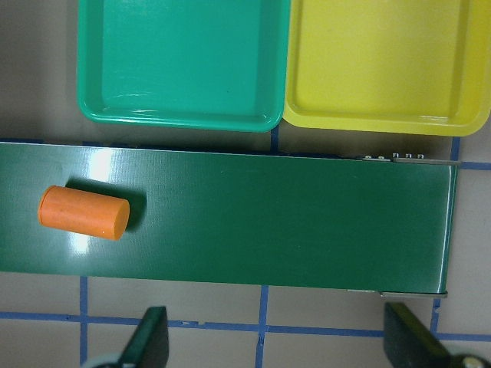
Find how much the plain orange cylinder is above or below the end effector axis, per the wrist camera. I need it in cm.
0.7 cm up
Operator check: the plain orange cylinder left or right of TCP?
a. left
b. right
a.
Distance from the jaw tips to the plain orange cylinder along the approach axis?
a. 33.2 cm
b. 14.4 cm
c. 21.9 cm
c.
